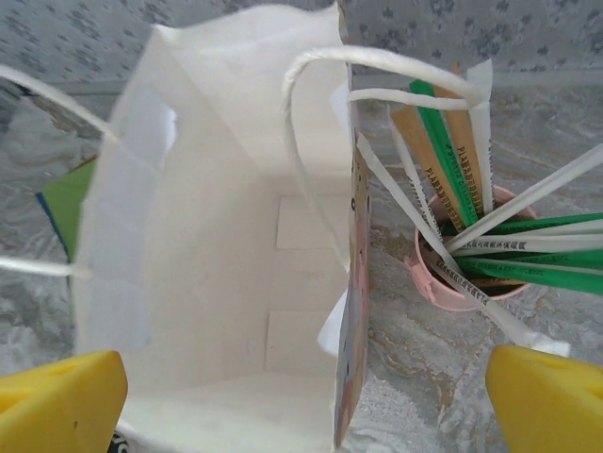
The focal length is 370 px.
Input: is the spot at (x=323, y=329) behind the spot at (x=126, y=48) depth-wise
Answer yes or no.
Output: no
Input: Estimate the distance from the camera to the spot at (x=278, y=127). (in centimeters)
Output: approximately 31.8 cm
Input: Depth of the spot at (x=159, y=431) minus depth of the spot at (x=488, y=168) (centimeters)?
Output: approximately -11.2 cm
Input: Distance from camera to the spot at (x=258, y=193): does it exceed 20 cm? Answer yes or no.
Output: yes
